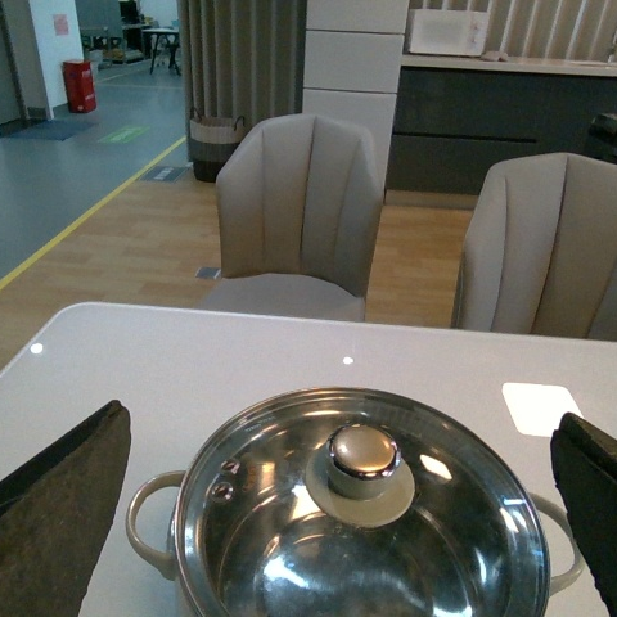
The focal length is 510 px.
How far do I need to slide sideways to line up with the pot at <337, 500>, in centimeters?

right 2.0

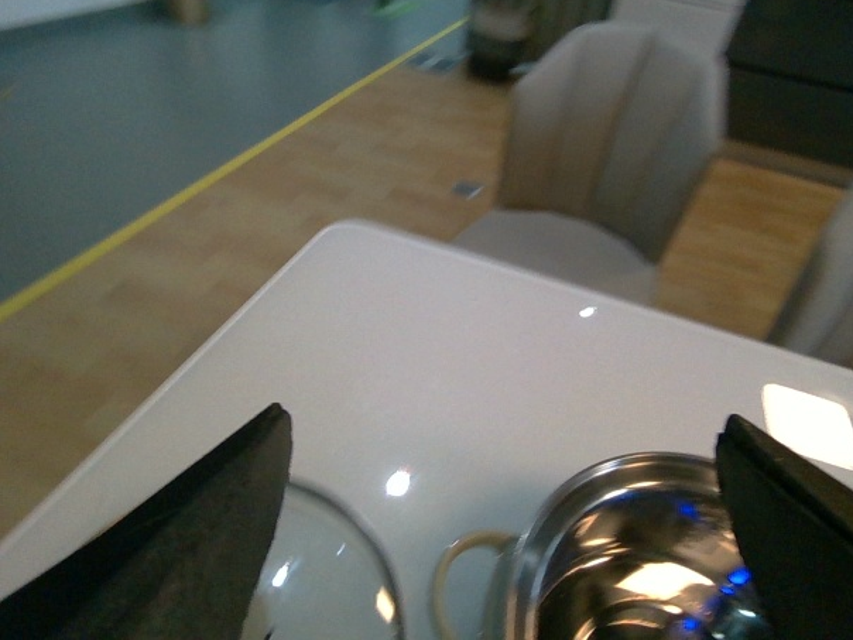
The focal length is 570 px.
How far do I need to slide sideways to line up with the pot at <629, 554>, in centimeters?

right 10.5

